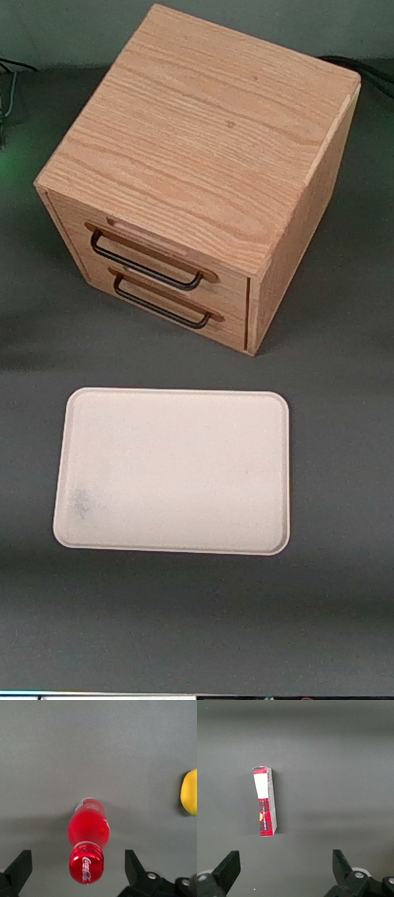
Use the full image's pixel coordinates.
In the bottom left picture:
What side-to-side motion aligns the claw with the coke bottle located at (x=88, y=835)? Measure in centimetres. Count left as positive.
-1.1

